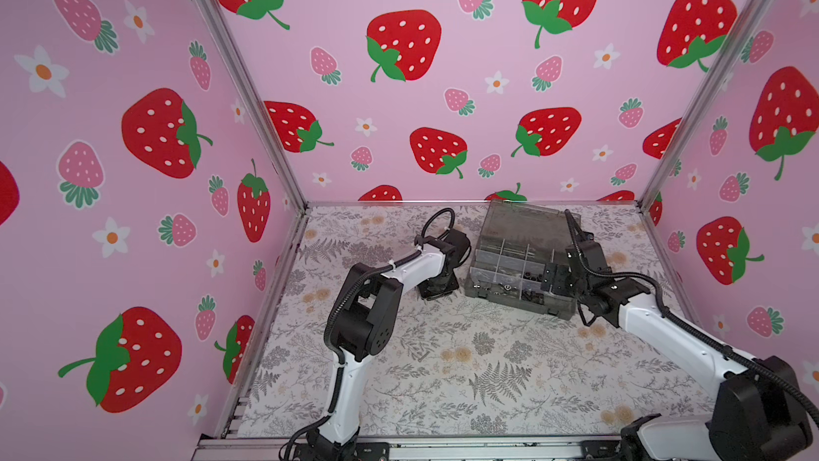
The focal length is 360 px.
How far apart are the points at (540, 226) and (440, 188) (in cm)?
35.5
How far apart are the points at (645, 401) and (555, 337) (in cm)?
23.7
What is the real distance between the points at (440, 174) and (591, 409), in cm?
78.7
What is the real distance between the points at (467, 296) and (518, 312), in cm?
14.5
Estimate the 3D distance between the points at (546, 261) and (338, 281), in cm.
59.7
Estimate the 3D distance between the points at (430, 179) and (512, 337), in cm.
56.5
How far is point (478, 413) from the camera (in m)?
0.820
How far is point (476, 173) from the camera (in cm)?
118.4
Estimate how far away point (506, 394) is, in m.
0.844
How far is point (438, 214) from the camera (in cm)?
95.2
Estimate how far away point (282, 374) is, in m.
0.873
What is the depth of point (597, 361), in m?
0.893
